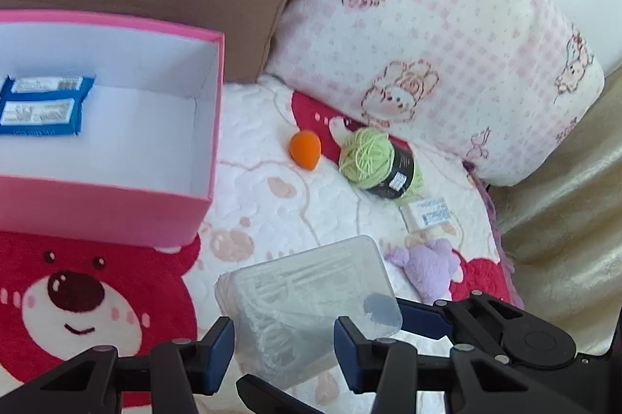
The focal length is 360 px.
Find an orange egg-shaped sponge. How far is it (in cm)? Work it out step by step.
Position in the image: (306, 147)
Opposite edges: (288, 143), (321, 154)
Apparent size = √((321 − 288)² + (154 − 143)²) = 35 px
Actual size ≈ 4.3 cm
Distance = focal length × actual size / apparent size = 360 × 4.3 / 35 = 44.2 cm
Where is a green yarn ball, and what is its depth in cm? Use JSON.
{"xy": [376, 161], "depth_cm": 42.8}
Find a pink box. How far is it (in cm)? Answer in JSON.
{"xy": [53, 200], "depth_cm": 23.1}
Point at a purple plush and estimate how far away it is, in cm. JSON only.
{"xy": [429, 267], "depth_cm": 42.9}
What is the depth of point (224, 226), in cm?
37.8
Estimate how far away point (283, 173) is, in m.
0.43
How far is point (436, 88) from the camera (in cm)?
48.5
